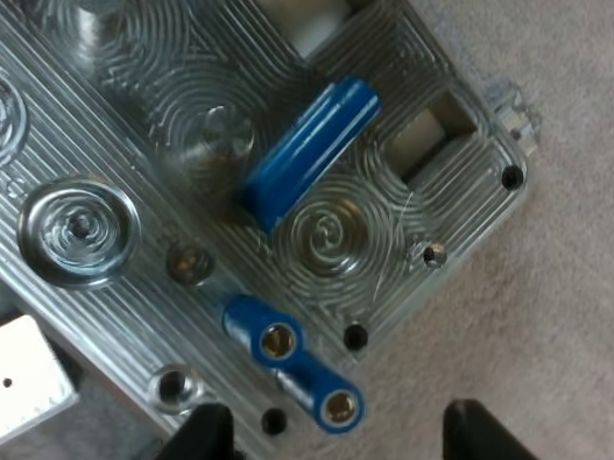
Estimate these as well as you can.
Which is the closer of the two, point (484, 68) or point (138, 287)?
Point (138, 287).
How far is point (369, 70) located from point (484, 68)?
Roughly 103 mm.
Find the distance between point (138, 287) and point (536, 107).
Roughly 227 mm.
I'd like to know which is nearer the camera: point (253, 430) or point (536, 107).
Point (253, 430).
